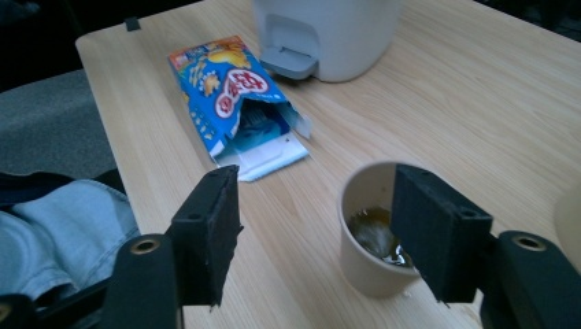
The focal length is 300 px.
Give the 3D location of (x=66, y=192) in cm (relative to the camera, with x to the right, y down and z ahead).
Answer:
(-26.1, 3.2, 34.5)

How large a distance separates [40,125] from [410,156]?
1.62m

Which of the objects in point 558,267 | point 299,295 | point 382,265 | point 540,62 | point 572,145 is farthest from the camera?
point 540,62

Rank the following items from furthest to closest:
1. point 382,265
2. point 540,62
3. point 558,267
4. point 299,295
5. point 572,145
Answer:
point 540,62
point 572,145
point 299,295
point 382,265
point 558,267

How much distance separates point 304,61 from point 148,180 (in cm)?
21.7

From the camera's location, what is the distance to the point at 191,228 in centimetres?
7.1

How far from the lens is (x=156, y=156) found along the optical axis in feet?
1.01

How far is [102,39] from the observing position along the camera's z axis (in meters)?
0.46

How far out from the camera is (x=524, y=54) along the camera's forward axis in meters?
0.40

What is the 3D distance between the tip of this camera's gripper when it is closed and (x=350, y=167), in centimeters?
18.3

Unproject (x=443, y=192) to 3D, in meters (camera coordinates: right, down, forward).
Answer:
(0.044, 0.008, 0.085)

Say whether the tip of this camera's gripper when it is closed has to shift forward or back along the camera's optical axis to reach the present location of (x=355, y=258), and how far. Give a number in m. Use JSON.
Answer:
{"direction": "forward", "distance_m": 0.058}

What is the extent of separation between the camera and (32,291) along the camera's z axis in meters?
0.26

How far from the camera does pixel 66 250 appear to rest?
30.1 centimetres

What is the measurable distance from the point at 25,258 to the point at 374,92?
0.40 metres

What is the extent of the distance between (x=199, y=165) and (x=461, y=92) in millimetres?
314

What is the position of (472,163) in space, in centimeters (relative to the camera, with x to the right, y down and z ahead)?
(17.7, -0.2, 28.7)

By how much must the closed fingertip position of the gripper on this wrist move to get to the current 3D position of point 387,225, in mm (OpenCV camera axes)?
(60, 34, 96)

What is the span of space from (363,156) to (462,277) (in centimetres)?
22.5

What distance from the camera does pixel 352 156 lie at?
0.30 meters

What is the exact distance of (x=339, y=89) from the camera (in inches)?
14.35

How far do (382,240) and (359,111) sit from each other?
177 mm

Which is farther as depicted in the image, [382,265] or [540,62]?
[540,62]

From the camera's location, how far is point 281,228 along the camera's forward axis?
25.1 cm

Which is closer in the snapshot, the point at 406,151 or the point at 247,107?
the point at 406,151

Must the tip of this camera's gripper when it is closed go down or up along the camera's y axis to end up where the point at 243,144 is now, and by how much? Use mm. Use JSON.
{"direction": "up", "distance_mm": 30}
